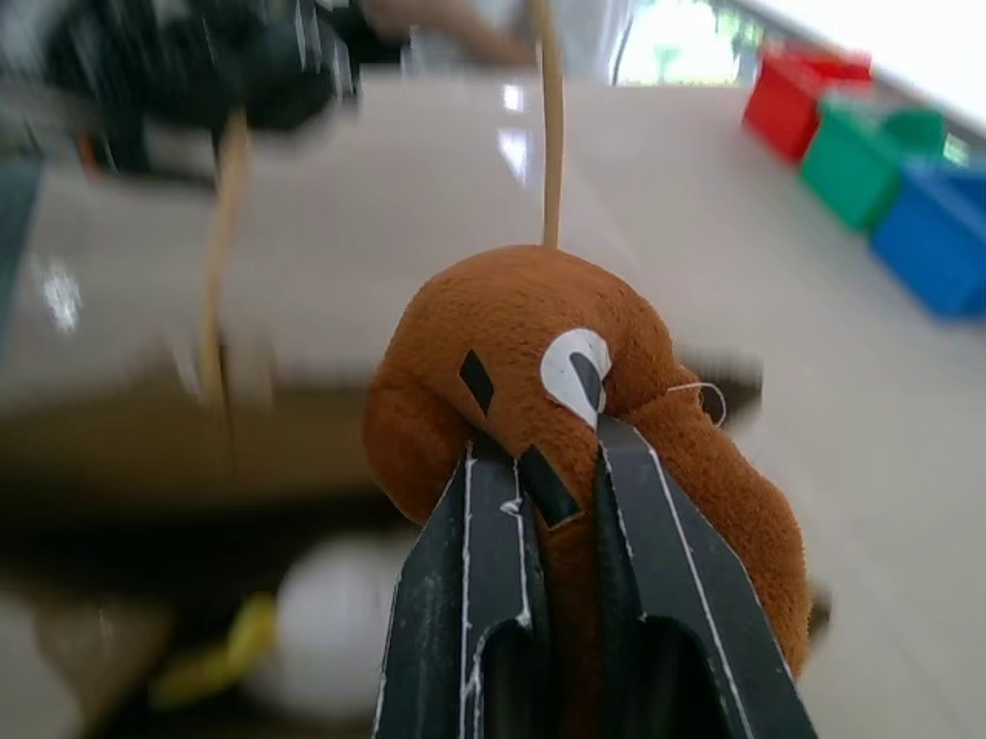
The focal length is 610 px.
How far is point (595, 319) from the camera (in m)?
0.09
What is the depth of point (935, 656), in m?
0.27
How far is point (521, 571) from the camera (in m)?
0.06
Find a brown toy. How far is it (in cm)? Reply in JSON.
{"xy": [521, 342], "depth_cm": 8.4}
